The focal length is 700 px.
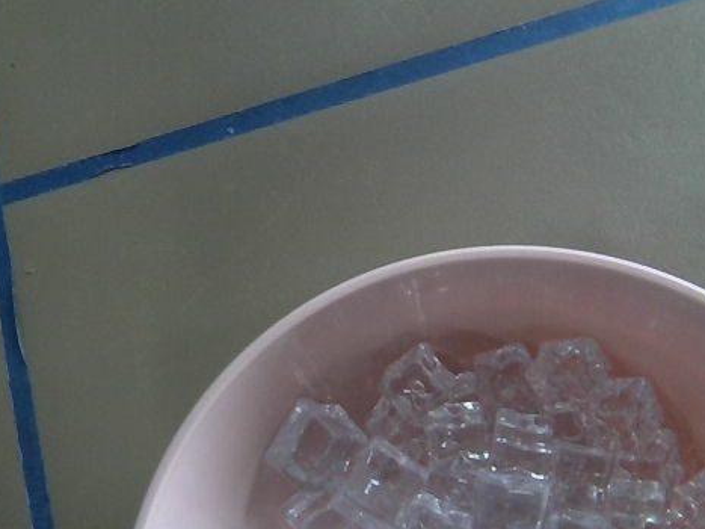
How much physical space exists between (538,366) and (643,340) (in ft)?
0.13

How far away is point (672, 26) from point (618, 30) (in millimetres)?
21

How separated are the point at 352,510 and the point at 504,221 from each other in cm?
12.7

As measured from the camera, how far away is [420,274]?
184mm

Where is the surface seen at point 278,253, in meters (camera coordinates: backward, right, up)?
(-0.292, -0.031, 0.005)

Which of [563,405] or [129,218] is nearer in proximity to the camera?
[563,405]

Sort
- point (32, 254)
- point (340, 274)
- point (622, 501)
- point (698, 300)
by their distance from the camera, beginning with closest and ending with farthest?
point (698, 300)
point (622, 501)
point (340, 274)
point (32, 254)

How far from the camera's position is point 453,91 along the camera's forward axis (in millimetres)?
291

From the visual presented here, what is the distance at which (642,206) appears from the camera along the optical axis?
27.3cm

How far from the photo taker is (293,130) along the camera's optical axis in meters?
0.30

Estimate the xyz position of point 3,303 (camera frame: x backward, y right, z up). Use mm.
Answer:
(-307, -154, -17)

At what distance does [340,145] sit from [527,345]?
117mm

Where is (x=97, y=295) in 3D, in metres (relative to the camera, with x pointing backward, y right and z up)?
(-0.301, -0.110, -0.013)

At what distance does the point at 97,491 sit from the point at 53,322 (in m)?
0.07

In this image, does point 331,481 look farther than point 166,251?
No

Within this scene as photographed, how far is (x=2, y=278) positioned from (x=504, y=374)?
222 mm

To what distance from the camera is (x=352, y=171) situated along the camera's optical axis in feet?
0.96

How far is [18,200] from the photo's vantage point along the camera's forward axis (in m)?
0.31

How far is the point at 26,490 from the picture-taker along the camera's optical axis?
29.3cm

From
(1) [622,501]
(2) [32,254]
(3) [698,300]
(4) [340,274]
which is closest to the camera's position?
(3) [698,300]

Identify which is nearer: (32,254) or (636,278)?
(636,278)

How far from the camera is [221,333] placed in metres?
0.29

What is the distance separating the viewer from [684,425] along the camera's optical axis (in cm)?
22.3
